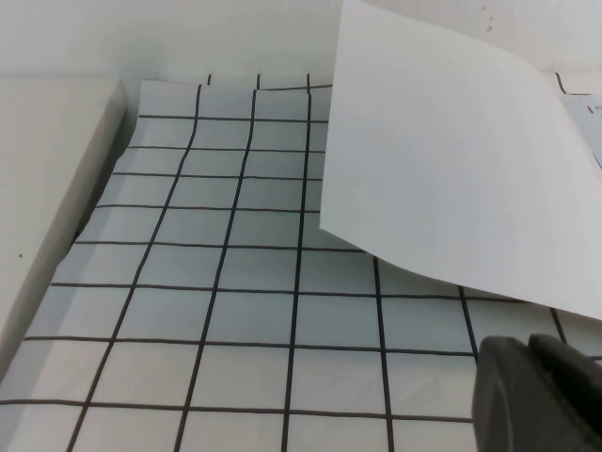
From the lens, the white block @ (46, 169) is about 0.444 m away.
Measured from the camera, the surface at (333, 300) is 0.357 m away.
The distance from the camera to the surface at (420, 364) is 0.323 m.
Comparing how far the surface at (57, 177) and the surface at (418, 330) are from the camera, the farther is the surface at (57, 177).
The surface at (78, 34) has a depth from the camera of 0.521 m.
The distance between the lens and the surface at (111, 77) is 0.552 m.
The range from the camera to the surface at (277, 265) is 0.379 m.
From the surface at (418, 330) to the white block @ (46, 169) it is 0.305 m.
